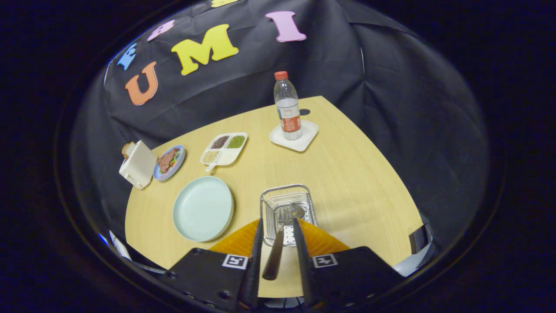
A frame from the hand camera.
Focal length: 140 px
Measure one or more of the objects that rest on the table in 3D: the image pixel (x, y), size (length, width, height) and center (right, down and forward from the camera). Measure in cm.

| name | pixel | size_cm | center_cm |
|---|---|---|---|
| light green plate | [203, 209] | [20.9, 19.0, 2.2] | [-19.9, 15.3, 29.4] |

